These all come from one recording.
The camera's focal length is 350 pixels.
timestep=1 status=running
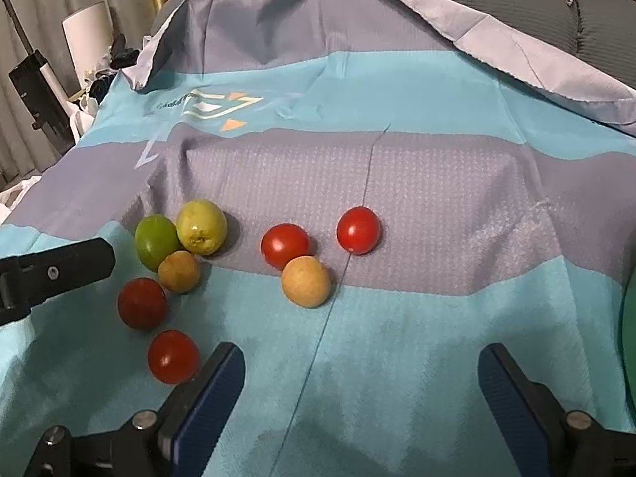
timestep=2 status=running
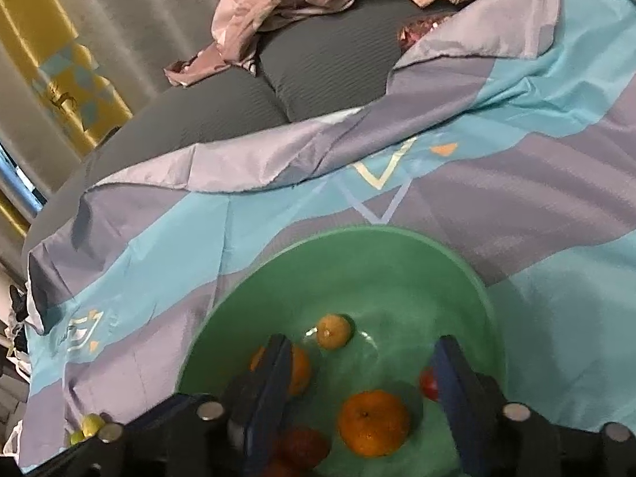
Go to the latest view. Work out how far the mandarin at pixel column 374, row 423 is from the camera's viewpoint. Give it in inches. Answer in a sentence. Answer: Relative to the camera, the mandarin at pixel column 374, row 423 sits at a depth of 7.2 inches.
